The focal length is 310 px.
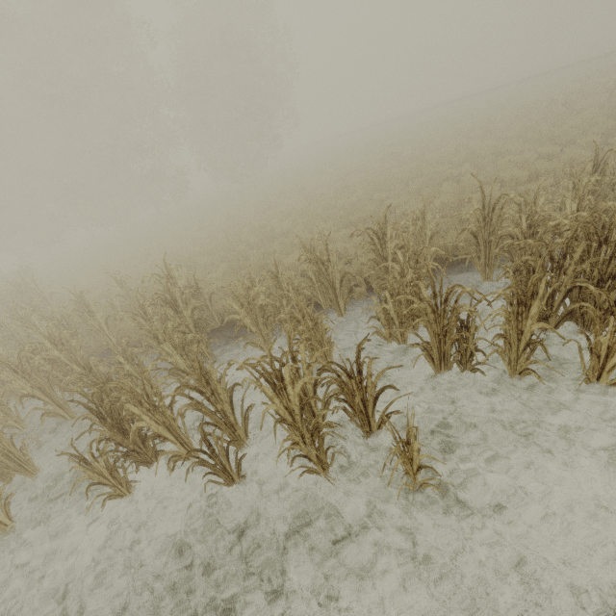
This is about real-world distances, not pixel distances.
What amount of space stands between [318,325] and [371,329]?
1.49m

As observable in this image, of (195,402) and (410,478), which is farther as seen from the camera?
(195,402)

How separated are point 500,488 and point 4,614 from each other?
19.9 feet

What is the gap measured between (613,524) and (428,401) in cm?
204

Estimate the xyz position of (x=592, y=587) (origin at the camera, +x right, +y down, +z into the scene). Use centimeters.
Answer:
(243, 239, 264)

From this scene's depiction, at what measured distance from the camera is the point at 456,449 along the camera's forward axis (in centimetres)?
383

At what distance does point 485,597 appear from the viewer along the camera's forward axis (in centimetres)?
276

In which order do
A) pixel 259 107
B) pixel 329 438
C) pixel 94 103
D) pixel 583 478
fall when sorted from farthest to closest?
pixel 259 107
pixel 94 103
pixel 329 438
pixel 583 478

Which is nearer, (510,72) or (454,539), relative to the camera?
(454,539)

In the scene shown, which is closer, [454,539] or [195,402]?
[454,539]

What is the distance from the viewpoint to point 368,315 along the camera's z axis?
21.1ft

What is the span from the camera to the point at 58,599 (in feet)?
12.1

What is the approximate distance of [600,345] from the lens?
3453 millimetres

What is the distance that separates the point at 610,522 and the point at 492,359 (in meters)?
2.18

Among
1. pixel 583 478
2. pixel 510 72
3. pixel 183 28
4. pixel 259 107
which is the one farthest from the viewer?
pixel 510 72

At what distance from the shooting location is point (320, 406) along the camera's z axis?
4926 millimetres

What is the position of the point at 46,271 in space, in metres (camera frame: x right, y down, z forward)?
(-18.96, -2.62, 22.34)

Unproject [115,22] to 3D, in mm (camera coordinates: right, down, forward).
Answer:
(-12629, -18676, 20156)

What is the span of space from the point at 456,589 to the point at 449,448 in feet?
4.54

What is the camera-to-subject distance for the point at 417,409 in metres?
4.41

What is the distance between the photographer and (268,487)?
4.09m

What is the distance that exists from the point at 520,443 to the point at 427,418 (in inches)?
41.6

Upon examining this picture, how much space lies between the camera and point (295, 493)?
12.9 feet
